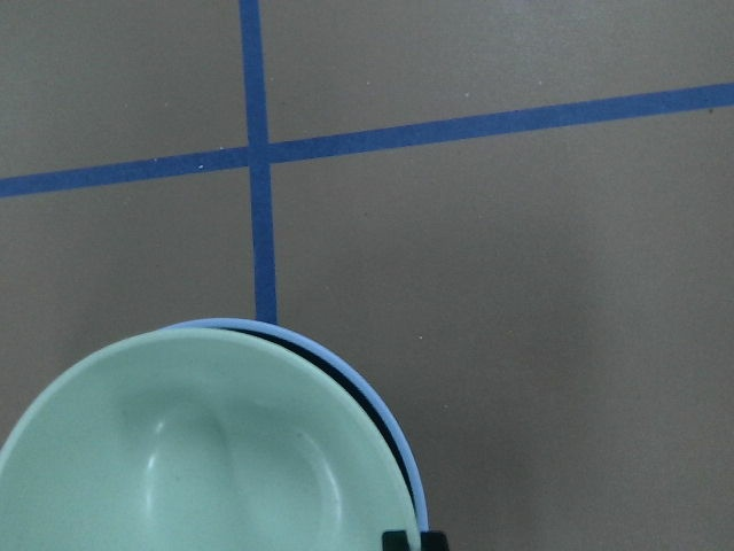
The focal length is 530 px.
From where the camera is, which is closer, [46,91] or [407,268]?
[407,268]

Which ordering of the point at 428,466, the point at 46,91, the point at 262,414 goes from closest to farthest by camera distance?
the point at 262,414 < the point at 428,466 < the point at 46,91

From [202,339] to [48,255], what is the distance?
131 mm

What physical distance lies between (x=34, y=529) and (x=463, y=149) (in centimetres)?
21.9

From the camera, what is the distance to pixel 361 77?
0.250 metres

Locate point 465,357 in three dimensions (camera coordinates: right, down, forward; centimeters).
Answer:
(4.2, 3.6, 22.9)

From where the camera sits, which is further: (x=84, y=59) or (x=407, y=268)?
(x=84, y=59)

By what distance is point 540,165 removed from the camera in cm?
23.4

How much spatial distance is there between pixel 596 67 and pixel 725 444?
0.168 m

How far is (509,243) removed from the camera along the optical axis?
0.232 m

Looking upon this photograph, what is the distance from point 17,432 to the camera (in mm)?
175

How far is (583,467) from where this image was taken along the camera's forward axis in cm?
21.8

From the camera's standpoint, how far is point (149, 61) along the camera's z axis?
265mm

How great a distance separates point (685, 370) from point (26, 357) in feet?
0.977

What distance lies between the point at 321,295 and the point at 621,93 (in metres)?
0.160

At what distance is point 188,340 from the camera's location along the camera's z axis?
0.598 feet

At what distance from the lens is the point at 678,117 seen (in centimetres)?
22.8

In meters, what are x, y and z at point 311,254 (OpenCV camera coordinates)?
(-0.026, -0.009, 0.243)

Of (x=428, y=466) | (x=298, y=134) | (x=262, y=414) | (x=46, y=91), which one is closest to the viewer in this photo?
(x=262, y=414)

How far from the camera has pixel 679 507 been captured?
212 mm

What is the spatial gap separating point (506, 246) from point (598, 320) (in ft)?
0.162

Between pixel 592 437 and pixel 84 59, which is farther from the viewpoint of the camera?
pixel 84 59

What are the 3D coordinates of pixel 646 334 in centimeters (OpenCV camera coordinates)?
(11.7, 2.5, 22.1)
